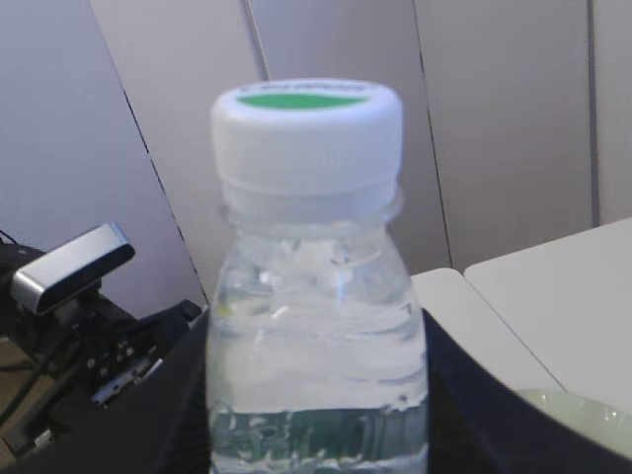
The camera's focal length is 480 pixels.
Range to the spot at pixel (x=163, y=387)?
About 8.1 centimetres.

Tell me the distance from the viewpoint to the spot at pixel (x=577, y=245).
I'd say 80.6 centimetres.

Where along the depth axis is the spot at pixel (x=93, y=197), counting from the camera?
Somewhere near 103.7 centimetres.

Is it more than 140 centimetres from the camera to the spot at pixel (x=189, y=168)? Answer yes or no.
no

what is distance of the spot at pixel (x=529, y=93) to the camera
I'd say 103.0 centimetres.

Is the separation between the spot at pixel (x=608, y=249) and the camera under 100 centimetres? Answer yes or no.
yes

